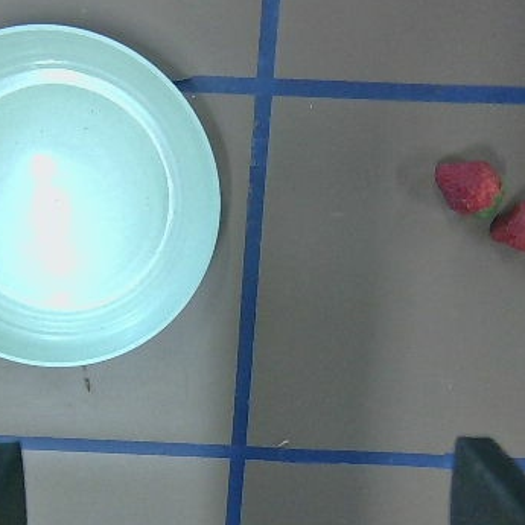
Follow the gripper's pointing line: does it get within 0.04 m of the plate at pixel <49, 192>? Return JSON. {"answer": false}
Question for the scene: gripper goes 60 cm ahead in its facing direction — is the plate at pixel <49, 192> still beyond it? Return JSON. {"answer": false}
